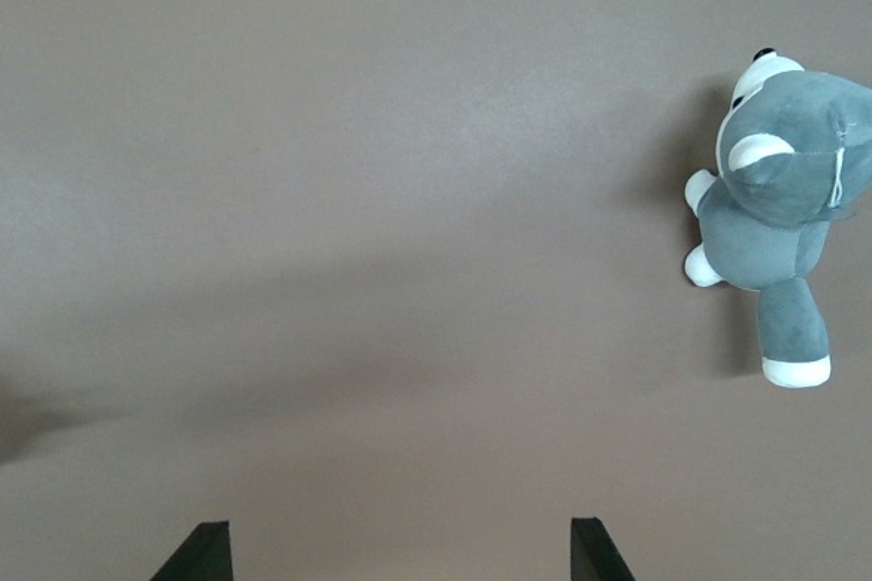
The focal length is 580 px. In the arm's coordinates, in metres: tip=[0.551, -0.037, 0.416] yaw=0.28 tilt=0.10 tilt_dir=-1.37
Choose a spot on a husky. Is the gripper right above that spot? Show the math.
Husky: pixel (787, 182)
Spot straight below the gripper: (427, 290)
Offset right in the image ≈ 0.264 m
Offset up in the image ≈ 0.098 m
Image right, in the arm's axes = (cos(yaw), sin(yaw)) = (cos(0.28), sin(0.28)) = (0.961, 0.276)
Image up, in the arm's axes = (-sin(yaw), cos(yaw)) = (-0.276, 0.961)
Move = offset right × image right + offset up × image up = 0.264 × (0.961, 0.276) + 0.098 × (-0.276, 0.961) = (0.227, 0.167) m
Goal = tip + move = (0.551, -0.037) + (0.227, 0.167) = (0.778, 0.130) m
Distance to move = √(0.227² + 0.167²) = 0.282 m
Lined up (within 0.02 m)? 0.282 ≥ 0.02, so no
